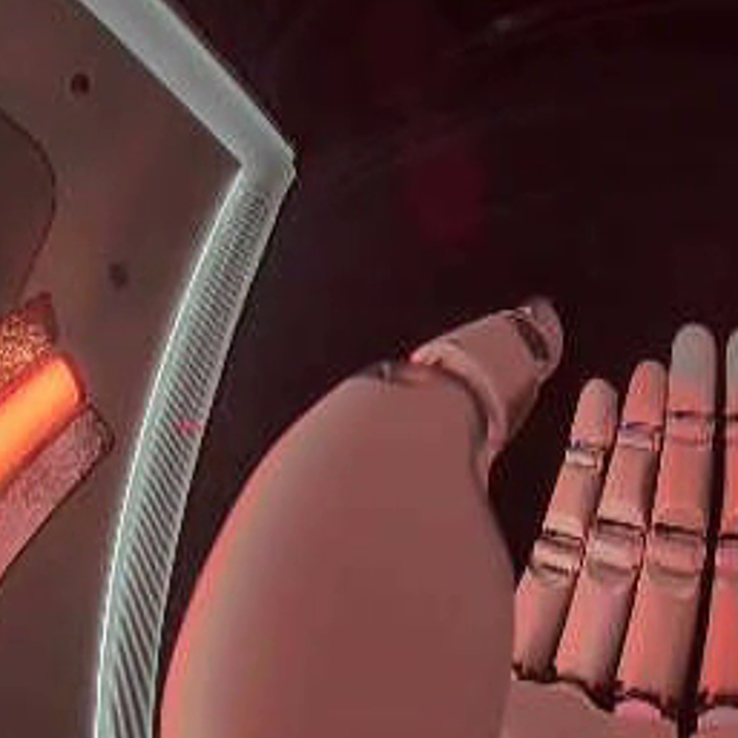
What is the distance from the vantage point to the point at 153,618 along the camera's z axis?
1.37m

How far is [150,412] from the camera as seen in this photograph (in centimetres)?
145.1

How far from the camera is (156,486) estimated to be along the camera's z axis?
1.44 meters

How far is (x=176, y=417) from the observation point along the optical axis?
1498 mm

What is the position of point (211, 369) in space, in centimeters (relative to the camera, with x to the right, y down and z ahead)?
(-64.7, -1.5, 157.3)

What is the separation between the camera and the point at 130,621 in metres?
1.33

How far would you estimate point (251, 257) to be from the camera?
1670 millimetres

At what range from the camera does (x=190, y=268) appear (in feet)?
5.16

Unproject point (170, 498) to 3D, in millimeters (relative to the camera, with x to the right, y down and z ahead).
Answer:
(-810, 375, 1461)

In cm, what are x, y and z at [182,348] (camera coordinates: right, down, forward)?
(-75.3, -8.3, 152.5)

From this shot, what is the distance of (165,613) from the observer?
1.41 m

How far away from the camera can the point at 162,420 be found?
57.90 inches
